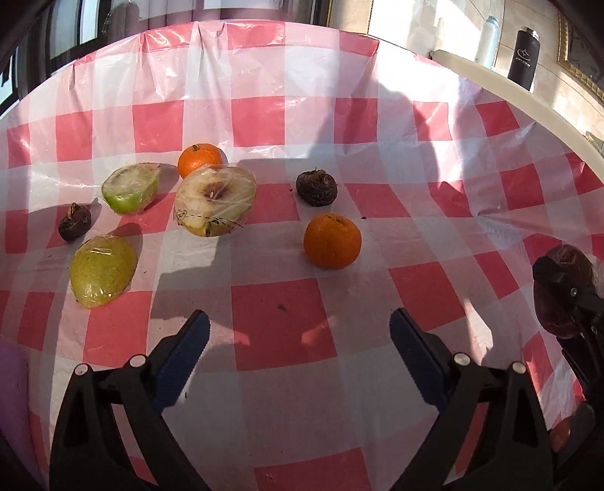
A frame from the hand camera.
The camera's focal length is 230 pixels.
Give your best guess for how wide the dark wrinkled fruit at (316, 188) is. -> 36 millimetres
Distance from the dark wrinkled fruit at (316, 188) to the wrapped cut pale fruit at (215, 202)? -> 86 millimetres
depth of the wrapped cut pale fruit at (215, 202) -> 151 millimetres
